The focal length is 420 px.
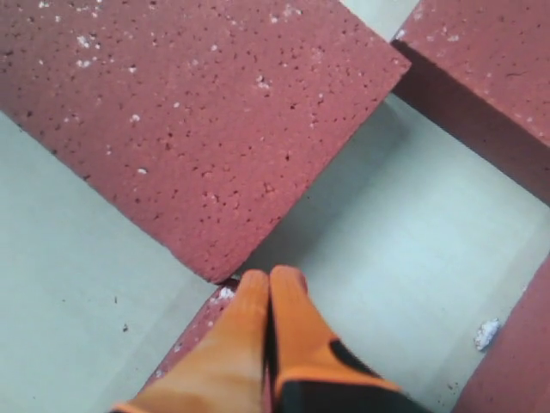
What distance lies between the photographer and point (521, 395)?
16.9 centimetres

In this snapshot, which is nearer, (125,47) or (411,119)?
(125,47)

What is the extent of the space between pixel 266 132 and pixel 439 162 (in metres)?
0.10

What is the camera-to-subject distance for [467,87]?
16.7cm

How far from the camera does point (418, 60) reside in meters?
0.17

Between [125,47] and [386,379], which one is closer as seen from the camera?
[125,47]

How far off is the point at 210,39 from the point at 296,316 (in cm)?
11.6

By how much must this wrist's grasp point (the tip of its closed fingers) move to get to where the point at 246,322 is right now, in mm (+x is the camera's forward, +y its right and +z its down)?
(-33, -5, -5)

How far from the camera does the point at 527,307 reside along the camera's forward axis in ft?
0.66

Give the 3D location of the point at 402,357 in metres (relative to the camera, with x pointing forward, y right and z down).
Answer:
(0.212, 0.064, 0.084)

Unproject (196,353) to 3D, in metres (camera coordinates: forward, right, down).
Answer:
(0.076, -0.014, 0.029)

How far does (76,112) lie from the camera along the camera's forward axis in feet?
0.53

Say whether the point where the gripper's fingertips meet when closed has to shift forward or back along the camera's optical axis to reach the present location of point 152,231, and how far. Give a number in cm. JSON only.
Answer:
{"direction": "forward", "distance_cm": 4.2}

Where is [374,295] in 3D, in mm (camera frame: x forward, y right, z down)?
(212, 50, 53)

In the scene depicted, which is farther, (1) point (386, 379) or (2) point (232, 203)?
(1) point (386, 379)

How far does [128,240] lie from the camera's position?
211 millimetres

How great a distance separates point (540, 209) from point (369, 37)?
12.9 centimetres

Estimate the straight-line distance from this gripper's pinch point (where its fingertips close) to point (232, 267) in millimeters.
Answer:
45

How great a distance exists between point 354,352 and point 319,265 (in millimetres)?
46

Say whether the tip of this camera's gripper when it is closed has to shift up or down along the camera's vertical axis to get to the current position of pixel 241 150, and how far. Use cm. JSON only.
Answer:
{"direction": "up", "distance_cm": 4.7}

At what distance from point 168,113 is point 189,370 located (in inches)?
4.48

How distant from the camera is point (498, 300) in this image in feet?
0.70

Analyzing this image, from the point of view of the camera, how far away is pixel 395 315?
21.2cm

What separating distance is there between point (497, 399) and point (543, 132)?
0.11 m

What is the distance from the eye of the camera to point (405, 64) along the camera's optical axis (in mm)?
166
